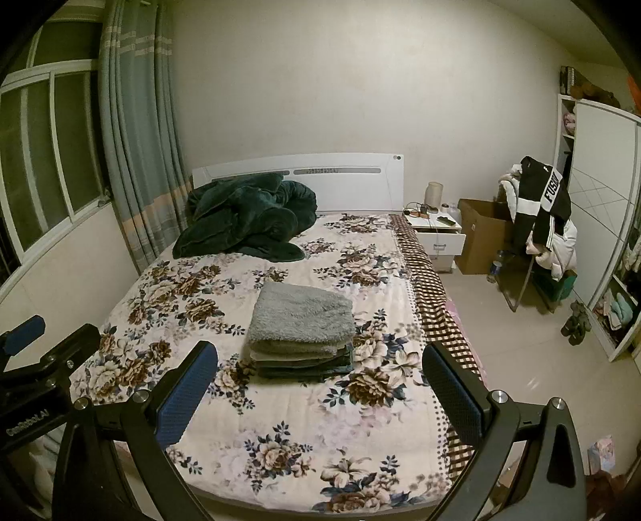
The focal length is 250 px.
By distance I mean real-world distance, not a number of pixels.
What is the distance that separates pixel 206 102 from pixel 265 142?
0.647 metres

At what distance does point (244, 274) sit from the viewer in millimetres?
1203

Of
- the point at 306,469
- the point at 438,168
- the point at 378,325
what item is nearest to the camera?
the point at 306,469

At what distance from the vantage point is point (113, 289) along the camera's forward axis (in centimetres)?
121.3

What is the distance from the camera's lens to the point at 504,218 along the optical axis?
5.533ft

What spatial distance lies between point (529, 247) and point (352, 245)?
1225mm

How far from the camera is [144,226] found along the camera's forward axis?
54.83 inches

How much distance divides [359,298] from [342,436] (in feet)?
1.894

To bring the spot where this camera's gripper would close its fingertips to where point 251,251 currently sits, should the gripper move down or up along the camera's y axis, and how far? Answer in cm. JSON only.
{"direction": "up", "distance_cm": 15.6}

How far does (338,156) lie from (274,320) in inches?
57.68

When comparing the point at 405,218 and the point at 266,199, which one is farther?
the point at 405,218

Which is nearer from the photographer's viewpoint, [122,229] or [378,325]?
[378,325]

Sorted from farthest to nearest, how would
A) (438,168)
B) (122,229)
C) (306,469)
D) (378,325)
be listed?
(438,168) > (122,229) > (378,325) > (306,469)

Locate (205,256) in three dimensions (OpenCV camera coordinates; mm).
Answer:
(-681, -102, 1350)

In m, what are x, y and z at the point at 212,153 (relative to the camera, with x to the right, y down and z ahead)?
(-0.881, -0.991, 1.718)

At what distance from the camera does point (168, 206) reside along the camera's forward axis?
165.4cm

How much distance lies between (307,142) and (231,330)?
1.441 m

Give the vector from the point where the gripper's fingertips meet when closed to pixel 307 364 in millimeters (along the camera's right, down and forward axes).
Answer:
(-37, 224, 543)

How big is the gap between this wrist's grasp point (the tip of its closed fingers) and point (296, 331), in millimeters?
510

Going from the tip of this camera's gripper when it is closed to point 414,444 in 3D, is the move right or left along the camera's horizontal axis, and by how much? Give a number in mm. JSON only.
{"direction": "right", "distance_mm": 261}

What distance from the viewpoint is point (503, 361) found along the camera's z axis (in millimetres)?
1185

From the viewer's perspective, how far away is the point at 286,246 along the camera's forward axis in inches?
52.67

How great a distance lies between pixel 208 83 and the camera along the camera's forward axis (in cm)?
137.7

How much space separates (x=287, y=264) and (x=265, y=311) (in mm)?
624

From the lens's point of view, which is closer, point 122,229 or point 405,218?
point 122,229

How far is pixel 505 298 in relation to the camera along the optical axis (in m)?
1.633

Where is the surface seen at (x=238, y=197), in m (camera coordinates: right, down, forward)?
(-0.462, -0.433, 1.309)
